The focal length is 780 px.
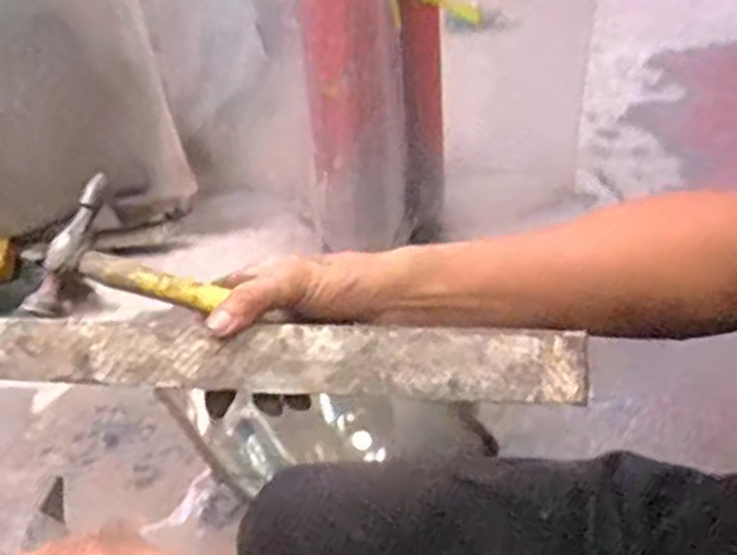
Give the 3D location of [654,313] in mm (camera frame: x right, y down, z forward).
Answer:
(172, 22, 475)

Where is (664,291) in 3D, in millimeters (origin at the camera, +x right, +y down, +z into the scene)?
(175, 8, 466)

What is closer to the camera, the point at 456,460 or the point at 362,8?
the point at 456,460

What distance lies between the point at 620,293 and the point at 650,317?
2.5 cm

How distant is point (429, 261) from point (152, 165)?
4.164 ft

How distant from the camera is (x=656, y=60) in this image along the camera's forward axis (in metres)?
2.66

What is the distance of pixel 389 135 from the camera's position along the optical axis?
147.7 cm

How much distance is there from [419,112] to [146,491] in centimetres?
86.1

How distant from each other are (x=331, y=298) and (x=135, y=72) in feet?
4.13

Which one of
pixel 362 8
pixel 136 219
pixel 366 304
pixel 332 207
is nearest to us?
pixel 366 304

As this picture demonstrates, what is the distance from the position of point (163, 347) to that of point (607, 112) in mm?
2305

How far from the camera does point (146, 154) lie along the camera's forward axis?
5.341 feet

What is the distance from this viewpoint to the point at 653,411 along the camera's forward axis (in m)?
1.12

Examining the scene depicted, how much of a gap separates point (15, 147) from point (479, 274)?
1.31 metres

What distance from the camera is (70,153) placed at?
157.0cm

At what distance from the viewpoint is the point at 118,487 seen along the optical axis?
3.589 feet

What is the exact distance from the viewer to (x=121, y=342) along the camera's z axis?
0.48 metres

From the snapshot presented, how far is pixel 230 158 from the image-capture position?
185.8 cm

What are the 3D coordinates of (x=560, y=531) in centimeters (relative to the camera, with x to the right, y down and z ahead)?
(14.7, 19.3, 60.3)

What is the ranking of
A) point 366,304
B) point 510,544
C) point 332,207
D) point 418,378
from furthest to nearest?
point 332,207, point 510,544, point 366,304, point 418,378

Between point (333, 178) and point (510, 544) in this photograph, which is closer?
point (510, 544)

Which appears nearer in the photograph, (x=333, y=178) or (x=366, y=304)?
(x=366, y=304)

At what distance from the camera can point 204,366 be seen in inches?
18.48
